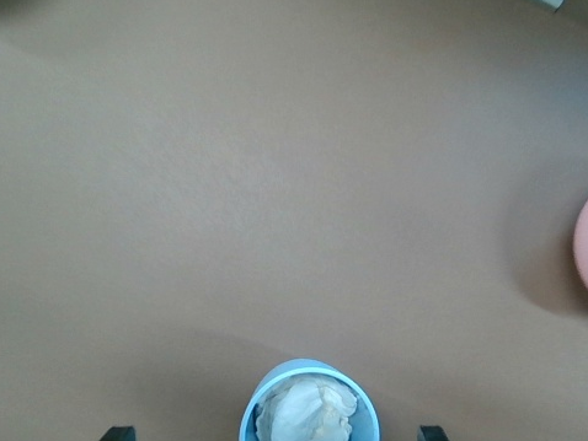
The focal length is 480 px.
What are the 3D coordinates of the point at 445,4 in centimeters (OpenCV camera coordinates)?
(12.9, -18.3, 41.2)

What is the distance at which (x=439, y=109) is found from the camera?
15.70 inches

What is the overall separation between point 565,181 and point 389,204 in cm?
15.4

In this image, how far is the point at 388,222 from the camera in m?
0.383

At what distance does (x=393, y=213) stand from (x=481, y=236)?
7.7 cm

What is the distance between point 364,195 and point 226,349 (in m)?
0.163

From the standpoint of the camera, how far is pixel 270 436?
288 mm

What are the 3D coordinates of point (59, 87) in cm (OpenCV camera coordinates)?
(-18.1, -10.2, 38.0)

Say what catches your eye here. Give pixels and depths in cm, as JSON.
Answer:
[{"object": "crumpled white wad", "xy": [304, 423], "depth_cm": 29.4}]

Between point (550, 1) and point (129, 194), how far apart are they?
0.387 meters

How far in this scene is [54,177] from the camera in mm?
371

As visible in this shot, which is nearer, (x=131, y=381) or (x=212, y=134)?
(x=131, y=381)

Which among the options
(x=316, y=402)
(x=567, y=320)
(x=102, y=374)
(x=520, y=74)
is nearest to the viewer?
(x=316, y=402)

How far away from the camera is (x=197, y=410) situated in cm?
35.4

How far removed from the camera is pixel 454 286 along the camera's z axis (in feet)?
1.246

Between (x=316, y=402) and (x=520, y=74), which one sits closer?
(x=316, y=402)

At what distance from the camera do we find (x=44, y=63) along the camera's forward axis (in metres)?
0.382

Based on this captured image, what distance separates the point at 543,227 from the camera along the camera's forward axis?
0.391 metres
